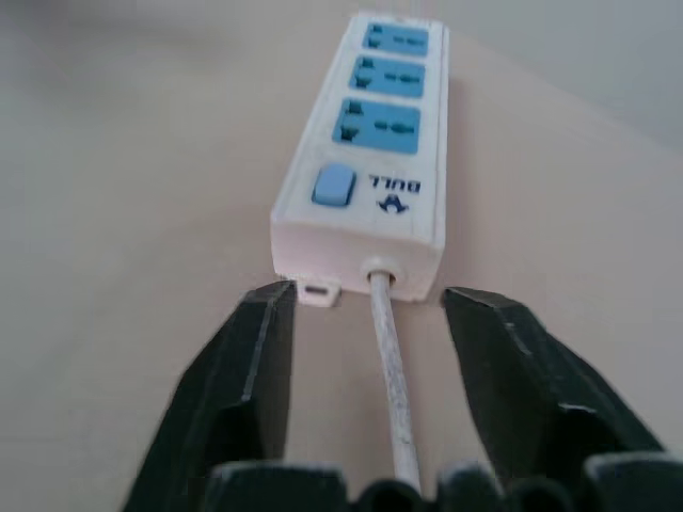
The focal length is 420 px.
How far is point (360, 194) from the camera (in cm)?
15.8
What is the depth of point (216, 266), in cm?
18.4
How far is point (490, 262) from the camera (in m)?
0.201
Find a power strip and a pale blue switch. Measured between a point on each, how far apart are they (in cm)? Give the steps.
Power strip: pixel (359, 210), depth ≈ 15.2 cm
Pale blue switch: pixel (335, 181), depth ≈ 15.5 cm
Offset across the image ≈ 1.4 cm
Depth offset = 15.5 - 15.2 = 0.3 cm
Total distance = √(offset across the image² + depth offset²) = √(1.4² + 0.3²) = 1.4 cm
